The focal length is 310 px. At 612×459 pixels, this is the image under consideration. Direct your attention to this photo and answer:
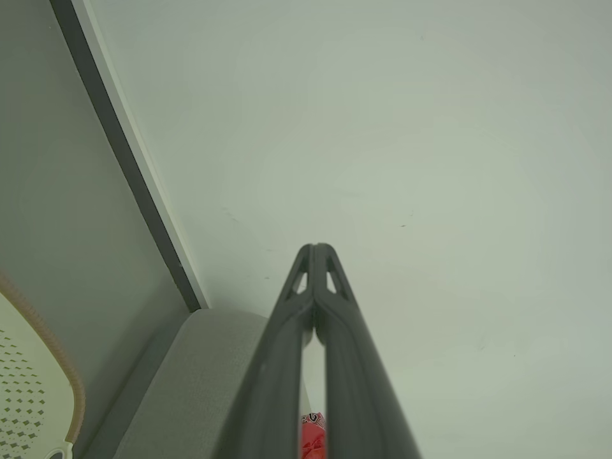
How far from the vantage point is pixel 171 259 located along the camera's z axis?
77.4 cm

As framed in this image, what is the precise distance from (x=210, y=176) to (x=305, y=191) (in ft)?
0.65

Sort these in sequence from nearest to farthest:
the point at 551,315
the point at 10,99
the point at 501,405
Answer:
1. the point at 10,99
2. the point at 551,315
3. the point at 501,405

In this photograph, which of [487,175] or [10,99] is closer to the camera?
[10,99]

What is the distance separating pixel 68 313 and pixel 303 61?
0.60 m

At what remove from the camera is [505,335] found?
0.77 metres

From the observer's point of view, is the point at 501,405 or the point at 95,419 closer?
the point at 95,419

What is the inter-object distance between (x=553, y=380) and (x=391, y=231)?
27.45 inches

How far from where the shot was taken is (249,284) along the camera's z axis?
2.610 feet

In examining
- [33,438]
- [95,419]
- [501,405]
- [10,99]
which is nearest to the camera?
[33,438]

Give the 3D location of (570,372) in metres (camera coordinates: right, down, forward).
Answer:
(0.751, 0.406, 0.816)

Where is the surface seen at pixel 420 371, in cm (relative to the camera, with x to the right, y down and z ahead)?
(34.2, 42.5, 89.2)

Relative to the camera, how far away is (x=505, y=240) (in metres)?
0.66

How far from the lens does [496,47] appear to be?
0.49m

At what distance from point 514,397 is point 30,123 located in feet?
4.30

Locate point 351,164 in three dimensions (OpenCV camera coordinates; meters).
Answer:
(0.090, -0.126, 0.613)

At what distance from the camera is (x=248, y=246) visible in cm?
73.5

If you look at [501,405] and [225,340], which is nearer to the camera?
[225,340]

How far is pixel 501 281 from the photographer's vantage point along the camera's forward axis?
2.332 ft

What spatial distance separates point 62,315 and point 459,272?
0.81m

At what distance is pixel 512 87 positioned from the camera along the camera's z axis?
20.19 inches

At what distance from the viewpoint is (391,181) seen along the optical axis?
623mm

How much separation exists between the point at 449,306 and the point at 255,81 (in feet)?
2.22
